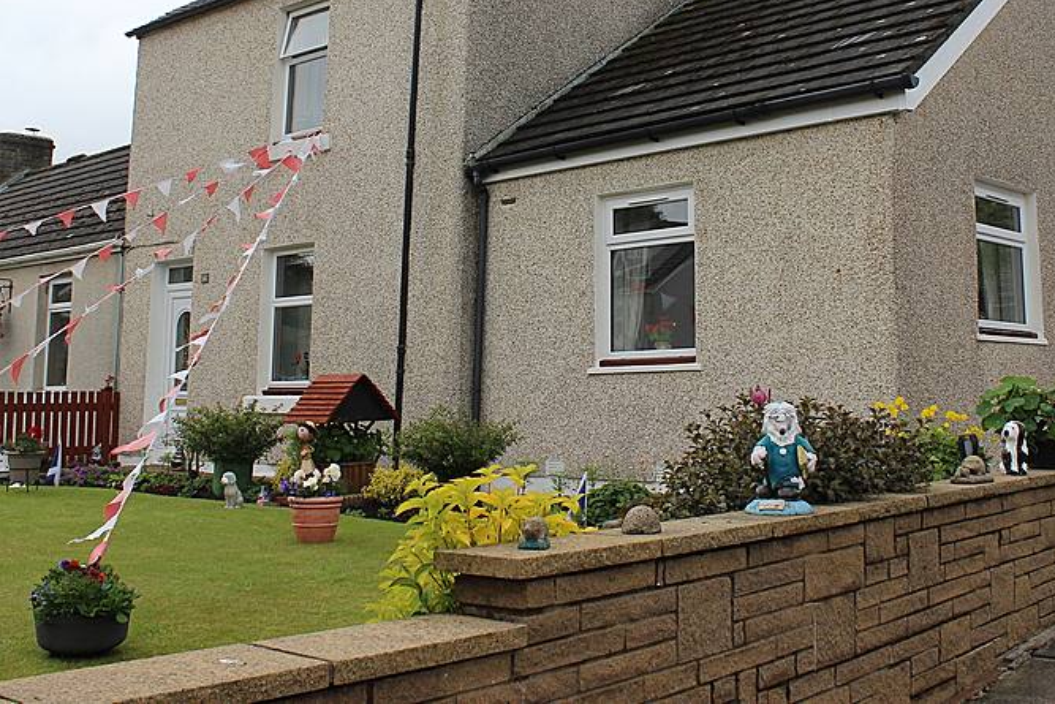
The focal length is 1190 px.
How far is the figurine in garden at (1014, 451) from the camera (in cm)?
698.4
